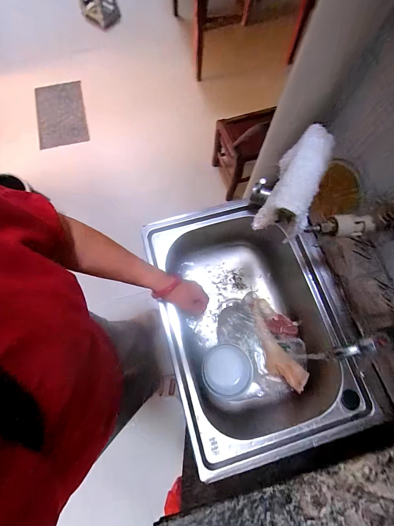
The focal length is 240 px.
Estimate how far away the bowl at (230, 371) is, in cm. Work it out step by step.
Endpoints: (227, 344), (227, 398)
Real size ~ 14.1 cm
Size in the image = 398 - 344 = 54 px
Depth = focal length * real size / size in the image = 240 * 14.1 / 54 = 62.7 cm
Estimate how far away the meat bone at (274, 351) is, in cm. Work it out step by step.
Endpoints: (251, 309), (303, 389)
Real size ~ 25.6 cm
Size in the image = sqrt((303 - 251)**2 + (389 - 309)**2) = 95 px
Depth = focal length * real size / size in the image = 240 * 25.6 / 95 = 64.7 cm
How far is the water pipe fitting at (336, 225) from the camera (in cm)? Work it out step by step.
Endpoints: (305, 229), (376, 229)
Real size ~ 11.2 cm
Size in the image = 376 - 305 = 71 px
Depth = focal length * real size / size in the image = 240 * 11.2 / 71 = 37.9 cm
